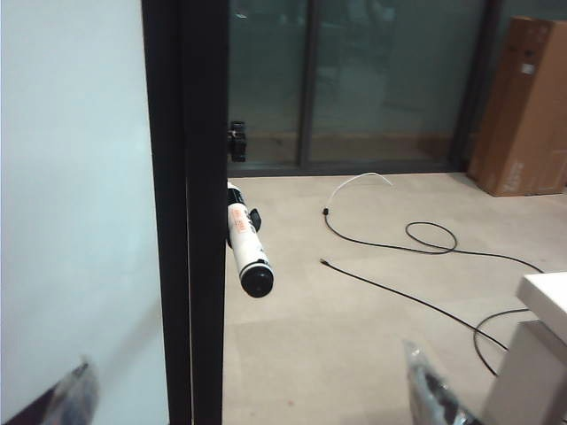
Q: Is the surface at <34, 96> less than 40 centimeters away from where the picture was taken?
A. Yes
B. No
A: A
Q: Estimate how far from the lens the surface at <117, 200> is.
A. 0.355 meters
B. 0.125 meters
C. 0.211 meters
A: C
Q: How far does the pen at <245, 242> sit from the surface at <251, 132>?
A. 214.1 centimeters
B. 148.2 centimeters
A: A
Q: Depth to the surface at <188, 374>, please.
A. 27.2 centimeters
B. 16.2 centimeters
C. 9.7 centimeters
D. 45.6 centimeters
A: A
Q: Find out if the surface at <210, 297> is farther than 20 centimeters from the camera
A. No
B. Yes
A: B
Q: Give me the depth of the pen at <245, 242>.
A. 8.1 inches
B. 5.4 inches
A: A
